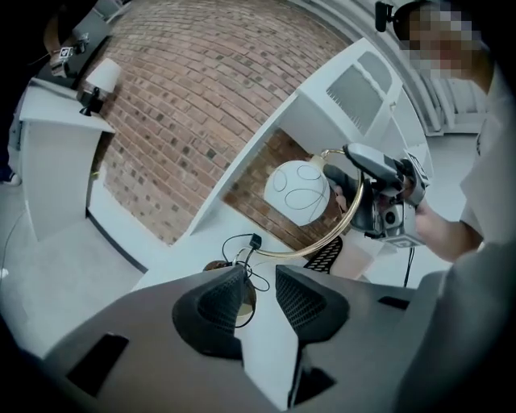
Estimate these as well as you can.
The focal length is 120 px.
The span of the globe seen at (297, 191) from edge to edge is 11.4 cm.
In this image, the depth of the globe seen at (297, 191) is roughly 19.7 cm.
